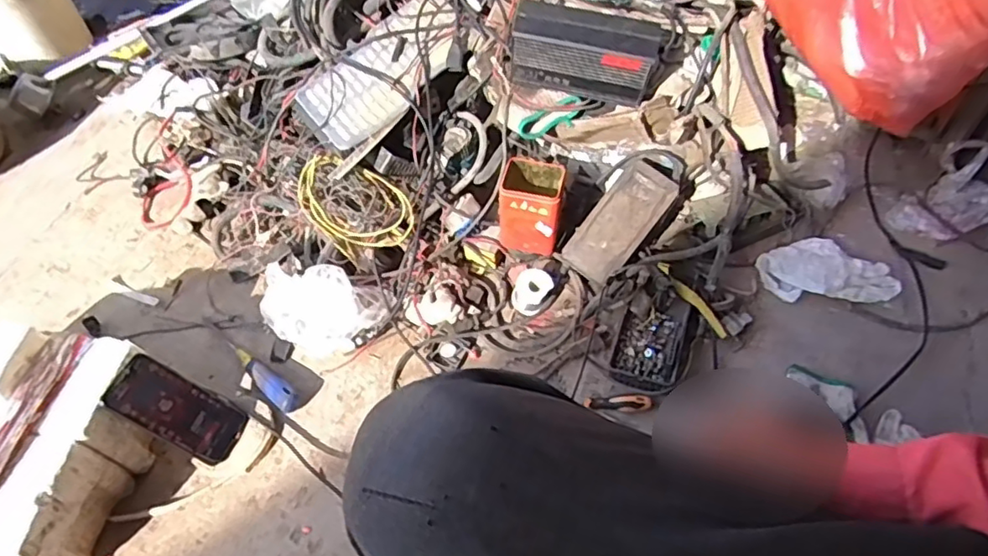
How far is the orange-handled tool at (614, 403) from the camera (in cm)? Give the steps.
Opposite edges: (583, 403), (654, 403)
Physical size across the line of sight ≈ 9.4 cm
Size in pixels = 654 - 583 = 71 px
Focal length ≈ 610 px
Distance = focal length × physical size / size in pixels = 610 × 9.4 / 71 = 80.8 cm
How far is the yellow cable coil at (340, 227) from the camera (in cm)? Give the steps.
Opposite edges: (310, 158), (402, 245)
Physical size across the line of sight ≈ 20.2 cm
Size in pixels = √((402 - 310)² + (245 - 158)²) = 127 px
Distance = focal length × physical size / size in pixels = 610 × 20.2 / 127 = 97.0 cm
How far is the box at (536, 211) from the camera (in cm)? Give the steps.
Opposite edges: (530, 157), (530, 254)
Physical size across the line of sight ≈ 14.2 cm
Size in pixels = 254 - 157 = 97 px
Distance = focal length × physical size / size in pixels = 610 × 14.2 / 97 = 89.3 cm
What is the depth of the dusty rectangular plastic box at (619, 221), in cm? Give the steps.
Opposite edges: (660, 171), (579, 273)
Physical size across the line of sight ≈ 19.6 cm
Size in pixels = √((660 - 579)² + (273 - 171)²) = 130 px
Distance = focal length × physical size / size in pixels = 610 × 19.6 / 130 = 92.0 cm
